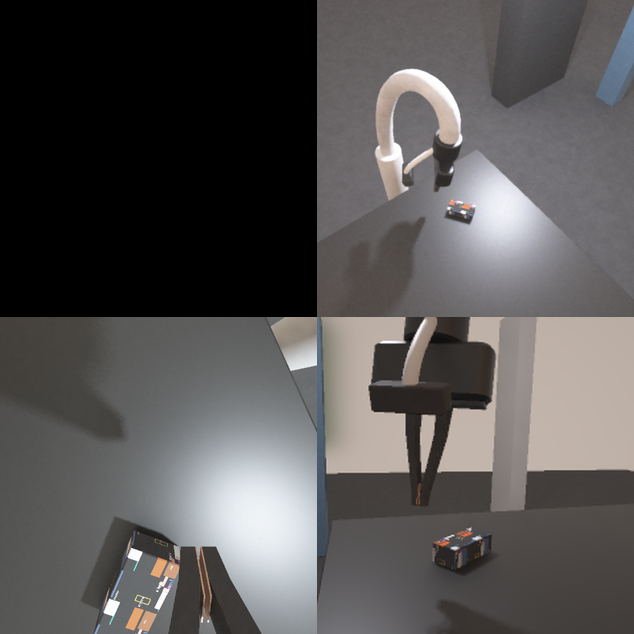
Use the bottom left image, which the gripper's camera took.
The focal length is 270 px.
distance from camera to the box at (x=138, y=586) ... 7.5 inches
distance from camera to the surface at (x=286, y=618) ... 9.2 inches
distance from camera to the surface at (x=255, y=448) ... 7.5 inches
